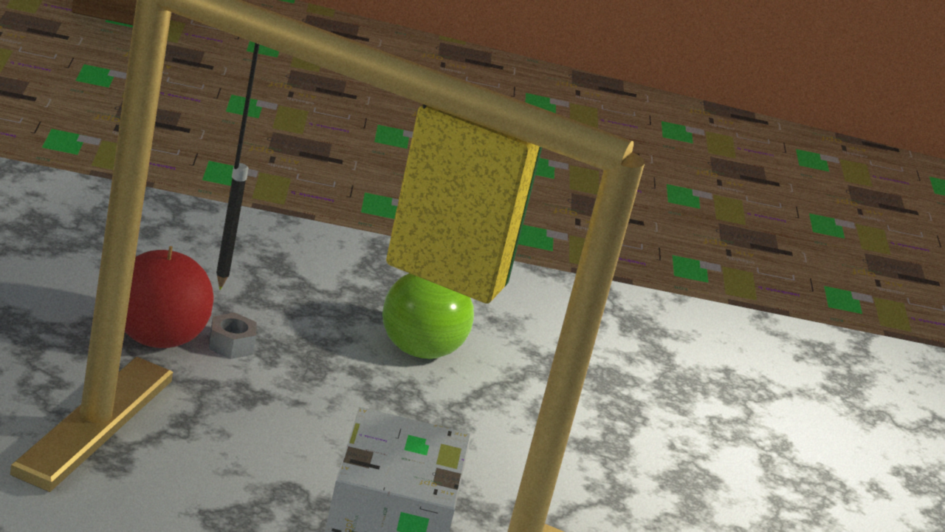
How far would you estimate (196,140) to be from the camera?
137.26 inches

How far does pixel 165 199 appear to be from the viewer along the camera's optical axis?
170.9 centimetres

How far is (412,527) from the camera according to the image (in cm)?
112.1

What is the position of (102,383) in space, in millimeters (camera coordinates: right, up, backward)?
(-244, -77, -1392)

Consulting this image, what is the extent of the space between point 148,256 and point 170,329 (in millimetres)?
56

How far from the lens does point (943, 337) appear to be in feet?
11.256

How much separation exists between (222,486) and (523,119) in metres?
0.358

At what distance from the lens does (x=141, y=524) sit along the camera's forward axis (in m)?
1.343

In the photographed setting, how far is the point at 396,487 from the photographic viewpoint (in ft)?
3.668

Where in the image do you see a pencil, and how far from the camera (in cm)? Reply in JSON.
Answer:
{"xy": [231, 223], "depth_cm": 131.2}

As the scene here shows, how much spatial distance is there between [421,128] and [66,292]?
0.434 meters

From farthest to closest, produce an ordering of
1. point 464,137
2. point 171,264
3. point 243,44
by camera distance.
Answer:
point 243,44 → point 171,264 → point 464,137

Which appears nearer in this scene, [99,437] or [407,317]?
[99,437]

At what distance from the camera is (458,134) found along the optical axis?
1.226 metres

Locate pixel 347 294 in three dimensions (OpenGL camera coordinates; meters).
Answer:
(-0.097, -0.022, -1.640)

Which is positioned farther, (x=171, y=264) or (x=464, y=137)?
(x=171, y=264)

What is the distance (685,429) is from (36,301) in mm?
486

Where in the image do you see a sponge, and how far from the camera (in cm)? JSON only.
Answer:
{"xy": [462, 205], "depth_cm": 124.3}

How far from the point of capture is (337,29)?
3992 mm
